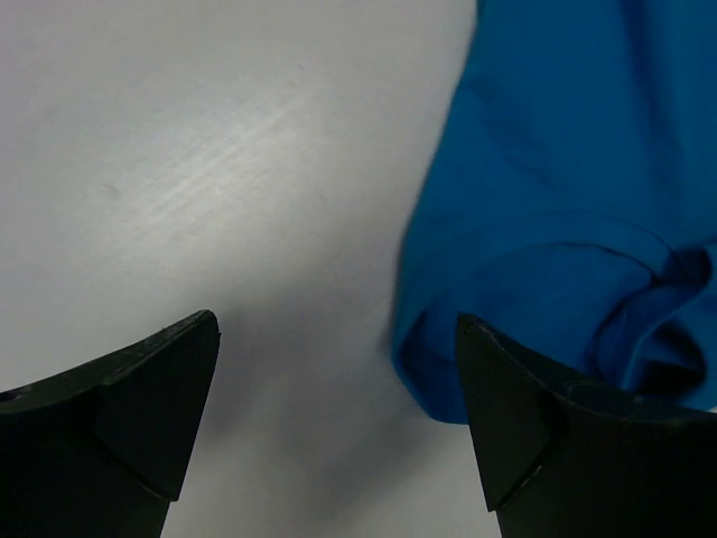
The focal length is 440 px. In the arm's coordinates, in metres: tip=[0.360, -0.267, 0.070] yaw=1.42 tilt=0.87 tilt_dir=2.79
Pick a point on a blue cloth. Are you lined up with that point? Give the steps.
Blue cloth: pixel (564, 224)
Spot straight below the gripper: (311, 305)
Gap right in the image ≈ 0.125 m
Gap up in the image ≈ 0.039 m
Image right, in the arm's axes = (cos(yaw), sin(yaw)) = (cos(1.42), sin(1.42)) = (0.150, 0.989)
Image up, in the arm's axes = (-sin(yaw), cos(yaw)) = (-0.989, 0.150)
Move = gap right · image right + gap up · image up = 0.125 · (0.150, 0.989) + 0.039 · (-0.989, 0.150) = (-0.020, 0.129) m
New position = tip + move = (0.360, -0.267) + (-0.020, 0.129) = (0.340, -0.138) m
Length of the move = √((-0.020)² + 0.129²) = 0.131 m
Lined up (within 0.02 m)? 0.131 ≥ 0.02, so no
